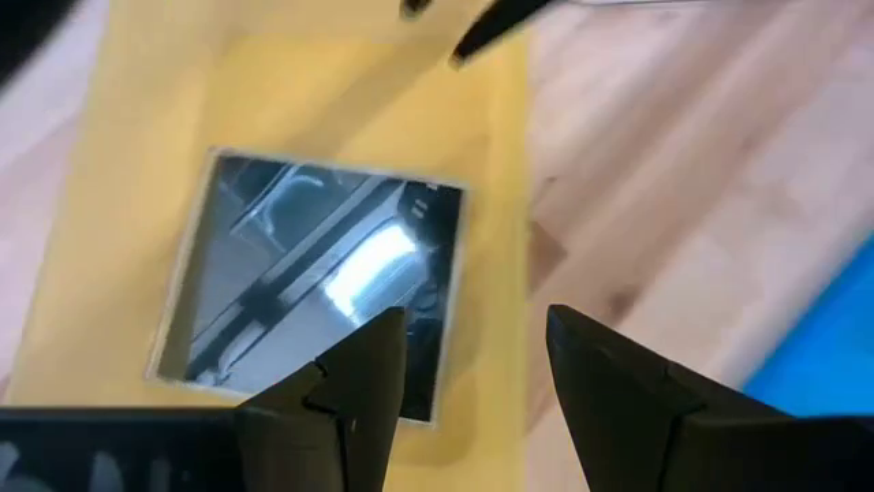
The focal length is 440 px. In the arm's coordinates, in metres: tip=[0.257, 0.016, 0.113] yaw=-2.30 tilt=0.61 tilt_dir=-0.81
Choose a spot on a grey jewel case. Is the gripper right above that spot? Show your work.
Grey jewel case: pixel (307, 279)
Spot straight below the gripper: (447, 349)
Error right in the image ≈ -0.073 m
Error up in the image ≈ 0.035 m
Image right, in the arm's axes = (cos(yaw), sin(yaw)) = (cos(-2.30), sin(-2.30)) = (-0.666, -0.746)
Image up, in the arm's axes = (-sin(yaw), cos(yaw)) = (0.746, -0.666)
Move = error right × image right + error up × image up = -0.073 × (-0.666, -0.746) + 0.035 × (0.746, -0.666) = (0.075, 0.031) m
New position = tip + move = (0.257, 0.016) + (0.075, 0.031) = (0.332, 0.047) m
Distance to move = √(0.075² + 0.031²) = 0.081 m
Lined up (within 0.02 m)? 0.081 ≥ 0.02, so no
